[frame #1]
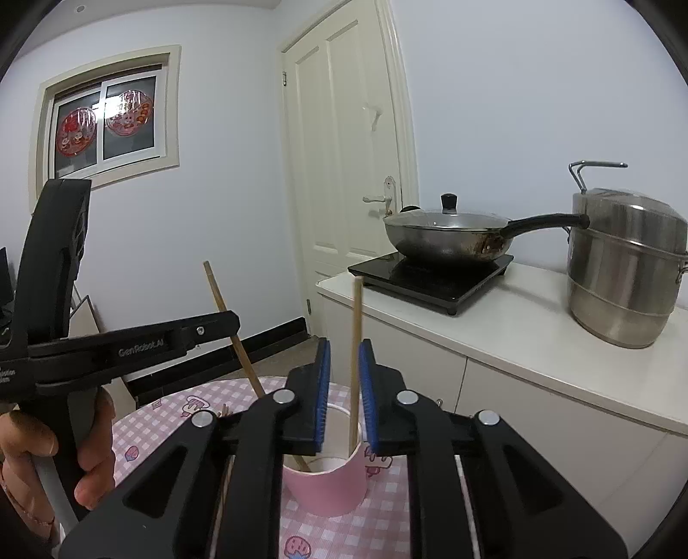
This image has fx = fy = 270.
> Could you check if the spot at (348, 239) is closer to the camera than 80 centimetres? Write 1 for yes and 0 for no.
0
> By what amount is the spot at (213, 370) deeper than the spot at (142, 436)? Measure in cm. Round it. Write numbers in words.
One hundred twenty-four centimetres
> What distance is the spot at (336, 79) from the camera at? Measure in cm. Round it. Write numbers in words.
One hundred centimetres
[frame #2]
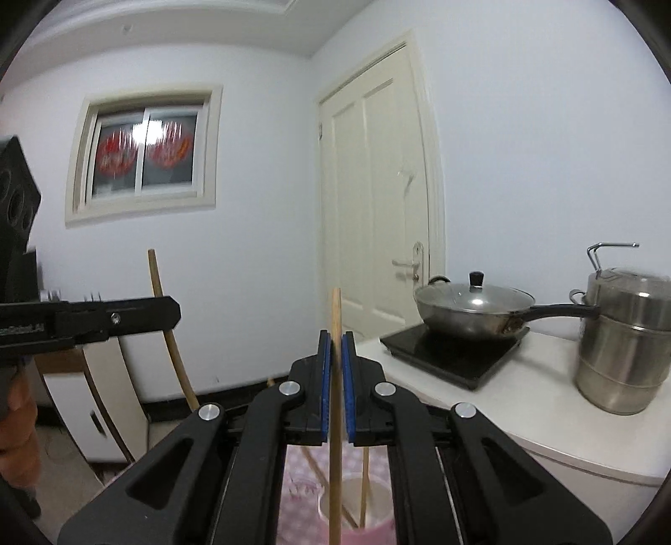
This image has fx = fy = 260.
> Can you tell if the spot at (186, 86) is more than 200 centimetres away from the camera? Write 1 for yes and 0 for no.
0
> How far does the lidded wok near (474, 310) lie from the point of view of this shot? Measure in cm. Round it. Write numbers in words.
Forty-five centimetres
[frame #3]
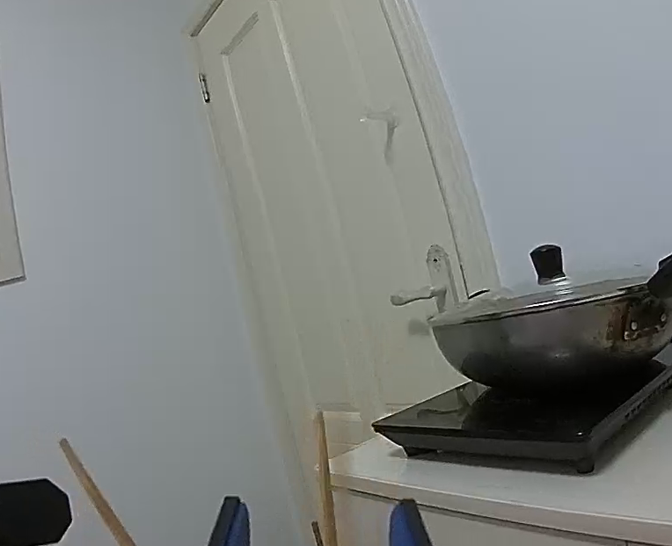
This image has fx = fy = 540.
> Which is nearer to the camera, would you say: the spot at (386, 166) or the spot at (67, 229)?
The spot at (386, 166)
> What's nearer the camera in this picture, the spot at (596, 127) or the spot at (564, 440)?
The spot at (564, 440)
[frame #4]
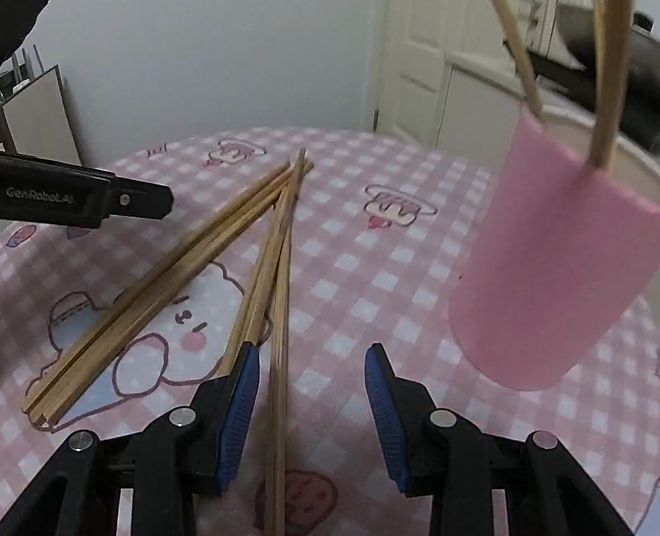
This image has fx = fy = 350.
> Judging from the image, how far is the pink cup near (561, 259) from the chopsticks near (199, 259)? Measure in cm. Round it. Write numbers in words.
Eighteen centimetres
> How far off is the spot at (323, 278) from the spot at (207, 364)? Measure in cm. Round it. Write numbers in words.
Eight centimetres
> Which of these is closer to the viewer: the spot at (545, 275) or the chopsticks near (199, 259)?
The spot at (545, 275)
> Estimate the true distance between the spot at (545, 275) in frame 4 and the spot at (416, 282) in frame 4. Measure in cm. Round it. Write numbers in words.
Nine centimetres
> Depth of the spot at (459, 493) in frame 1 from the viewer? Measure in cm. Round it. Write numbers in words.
Four centimetres
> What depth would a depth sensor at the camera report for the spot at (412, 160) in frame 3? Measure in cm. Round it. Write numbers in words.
One hundred nine centimetres
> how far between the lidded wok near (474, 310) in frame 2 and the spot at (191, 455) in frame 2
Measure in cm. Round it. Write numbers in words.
Fifty-one centimetres
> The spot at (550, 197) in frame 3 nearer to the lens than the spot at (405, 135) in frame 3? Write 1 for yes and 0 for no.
1
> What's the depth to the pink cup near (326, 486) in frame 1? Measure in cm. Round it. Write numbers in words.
Sixteen centimetres
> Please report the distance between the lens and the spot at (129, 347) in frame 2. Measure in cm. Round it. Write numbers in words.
One hundred seventeen centimetres
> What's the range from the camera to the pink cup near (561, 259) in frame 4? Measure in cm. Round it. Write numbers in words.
Ten centimetres
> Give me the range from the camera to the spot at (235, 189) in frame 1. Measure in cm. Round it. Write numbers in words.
One hundred forty-two centimetres
